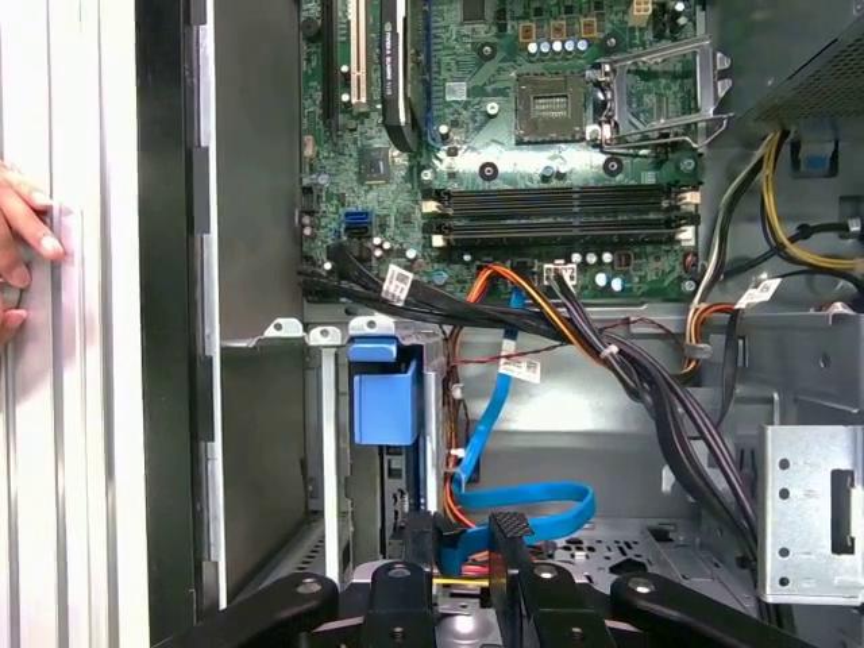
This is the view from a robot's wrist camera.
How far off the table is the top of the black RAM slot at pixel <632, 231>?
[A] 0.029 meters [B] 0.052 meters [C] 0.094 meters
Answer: [B]
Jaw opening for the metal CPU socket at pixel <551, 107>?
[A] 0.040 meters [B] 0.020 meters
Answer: [A]
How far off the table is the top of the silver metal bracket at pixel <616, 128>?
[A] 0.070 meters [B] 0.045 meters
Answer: [B]
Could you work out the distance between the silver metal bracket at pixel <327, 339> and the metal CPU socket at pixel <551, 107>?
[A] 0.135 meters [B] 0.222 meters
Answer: [B]
